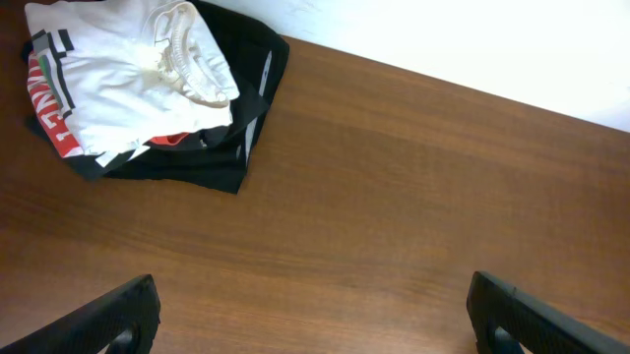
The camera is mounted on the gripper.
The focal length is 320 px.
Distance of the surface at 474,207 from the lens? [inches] Roughly 23.1 inches from the viewpoint.
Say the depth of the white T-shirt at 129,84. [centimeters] Around 39.4 centimeters.
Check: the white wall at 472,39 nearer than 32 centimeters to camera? No.
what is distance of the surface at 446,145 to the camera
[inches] The depth is 23.9 inches.
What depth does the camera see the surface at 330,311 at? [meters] The camera is 0.491 meters from the surface at 330,311.
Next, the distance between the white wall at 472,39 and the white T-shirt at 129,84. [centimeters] It's about 53.0 centimeters.
